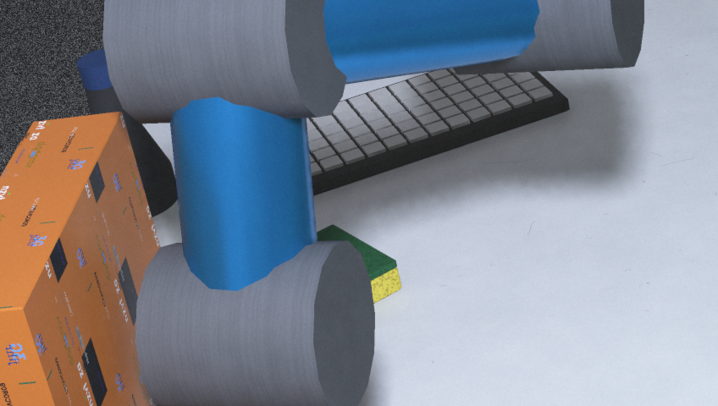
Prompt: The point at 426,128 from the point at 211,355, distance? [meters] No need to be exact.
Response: approx 0.6 m

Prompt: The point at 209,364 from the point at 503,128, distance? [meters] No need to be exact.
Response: approx 0.7 m

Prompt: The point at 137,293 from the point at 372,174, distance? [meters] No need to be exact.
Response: approx 0.5 m

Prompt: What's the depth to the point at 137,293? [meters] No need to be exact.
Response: Approximately 1.1 m.

